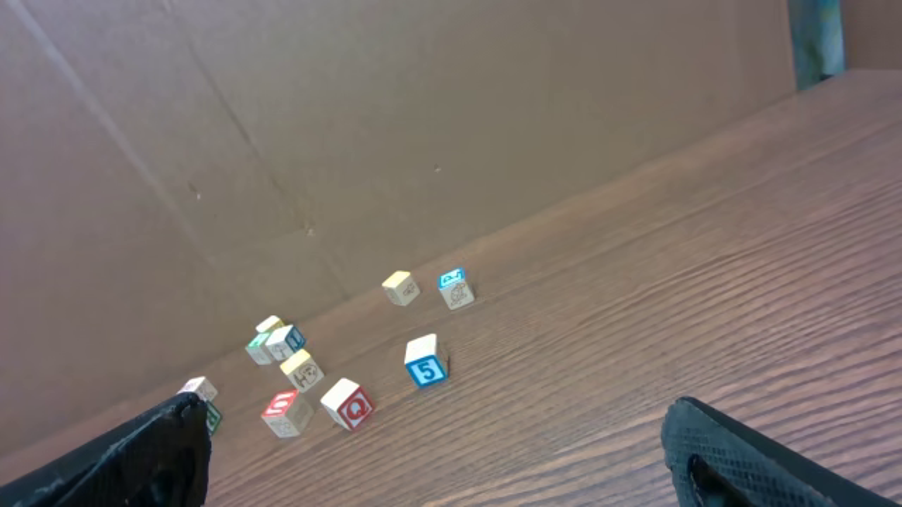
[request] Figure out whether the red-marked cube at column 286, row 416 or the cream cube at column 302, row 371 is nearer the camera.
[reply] red-marked cube
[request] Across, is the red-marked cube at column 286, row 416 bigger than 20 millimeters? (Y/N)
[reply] Y
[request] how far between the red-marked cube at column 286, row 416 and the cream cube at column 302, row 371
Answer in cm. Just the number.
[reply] 7.1
